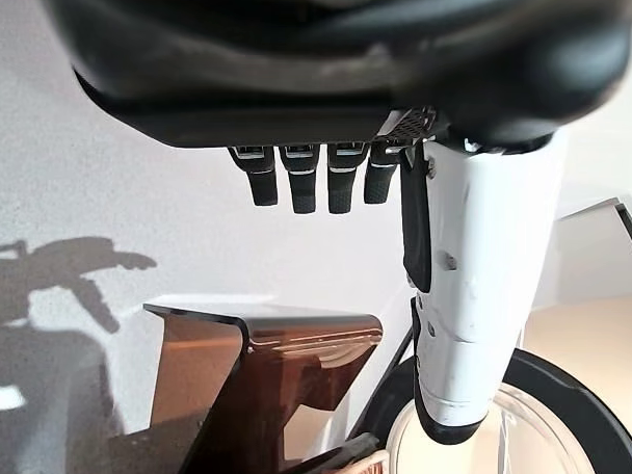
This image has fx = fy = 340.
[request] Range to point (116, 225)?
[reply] Close to 0.614 meters.
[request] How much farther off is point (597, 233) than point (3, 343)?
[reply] By about 0.890 meters.
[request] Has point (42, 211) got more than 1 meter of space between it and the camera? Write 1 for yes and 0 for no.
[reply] 0
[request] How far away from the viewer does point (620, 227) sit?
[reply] 1.323 meters or so.
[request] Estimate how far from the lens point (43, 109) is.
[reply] It's 0.596 meters away.
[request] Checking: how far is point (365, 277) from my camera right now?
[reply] About 1.140 meters from the camera.
